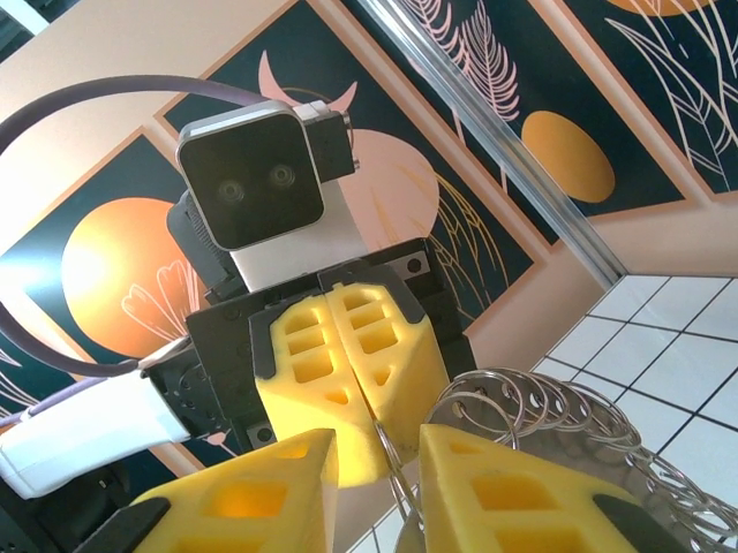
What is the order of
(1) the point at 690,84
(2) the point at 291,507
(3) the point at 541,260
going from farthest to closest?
1. (3) the point at 541,260
2. (1) the point at 690,84
3. (2) the point at 291,507

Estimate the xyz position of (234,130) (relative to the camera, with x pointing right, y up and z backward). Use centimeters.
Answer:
(-4.3, 4.8, -14.5)

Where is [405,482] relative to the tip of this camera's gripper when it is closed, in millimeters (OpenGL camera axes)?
(6, -12, -12)

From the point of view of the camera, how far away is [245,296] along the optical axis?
16.9 centimetres

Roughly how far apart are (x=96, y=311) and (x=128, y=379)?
0.515 m

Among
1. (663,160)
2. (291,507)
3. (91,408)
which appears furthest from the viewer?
(663,160)

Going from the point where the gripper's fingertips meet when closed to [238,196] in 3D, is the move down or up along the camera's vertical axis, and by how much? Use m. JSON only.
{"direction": "up", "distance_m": 0.063}

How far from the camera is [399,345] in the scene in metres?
0.121

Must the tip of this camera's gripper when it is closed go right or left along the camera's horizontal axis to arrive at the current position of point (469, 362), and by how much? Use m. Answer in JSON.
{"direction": "right", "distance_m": 0.039}

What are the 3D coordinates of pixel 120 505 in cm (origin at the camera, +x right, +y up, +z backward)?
(-22.6, -20.4, -41.0)

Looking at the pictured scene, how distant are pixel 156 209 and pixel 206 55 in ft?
0.858

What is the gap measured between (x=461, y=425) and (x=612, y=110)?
58.6cm

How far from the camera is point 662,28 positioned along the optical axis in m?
0.443

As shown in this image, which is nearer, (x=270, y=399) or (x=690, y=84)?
(x=270, y=399)

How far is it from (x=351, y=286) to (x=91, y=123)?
0.747 metres

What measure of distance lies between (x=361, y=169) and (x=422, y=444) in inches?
28.65

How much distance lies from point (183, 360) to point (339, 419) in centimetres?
19.6

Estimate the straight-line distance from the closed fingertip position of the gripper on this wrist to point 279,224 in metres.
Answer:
0.096

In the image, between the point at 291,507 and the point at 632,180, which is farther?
the point at 632,180

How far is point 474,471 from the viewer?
2.78 inches

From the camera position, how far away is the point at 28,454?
33.0 cm

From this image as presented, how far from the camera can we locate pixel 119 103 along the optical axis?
0.715 meters

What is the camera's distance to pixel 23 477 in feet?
1.103

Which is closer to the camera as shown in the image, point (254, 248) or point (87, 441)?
point (254, 248)

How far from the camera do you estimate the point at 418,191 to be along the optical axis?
31.24 inches

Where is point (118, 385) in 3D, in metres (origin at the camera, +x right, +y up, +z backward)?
(-0.166, -0.069, -0.300)

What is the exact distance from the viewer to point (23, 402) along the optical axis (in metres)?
0.717
